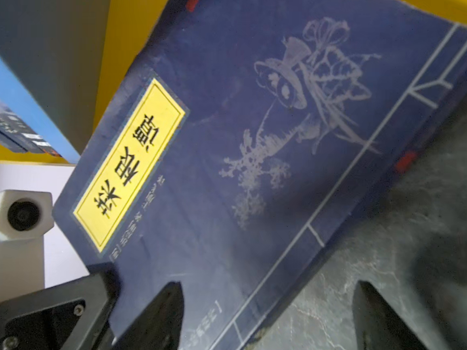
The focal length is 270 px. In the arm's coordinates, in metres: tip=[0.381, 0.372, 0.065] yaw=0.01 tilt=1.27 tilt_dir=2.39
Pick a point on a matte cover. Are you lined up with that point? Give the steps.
Matte cover: at (274, 143)
Going straight down, the gripper lands at: (263, 296)
Gap right in the picture ≈ 0.005 m
Gap up in the picture ≈ 0.051 m
Picture right, in the arm's axes = (cos(yaw), sin(yaw)) = (cos(0.01), sin(0.01)) = (1.000, 0.010)
Picture up, in the arm's axes = (-sin(yaw), cos(yaw)) = (-0.010, 1.000)
Move = gap right × picture right + gap up × picture up = 0.005 × (1.000, 0.010) + 0.051 × (-0.010, 1.000) = (0.004, 0.051) m
Target = tip + move = (0.381, 0.372) + (0.004, 0.051) = (0.385, 0.423) m
Distance to move = √(0.004² + 0.051²) = 0.051 m
Lined up (within 0.02 m)? 0.051 ≥ 0.02, so no
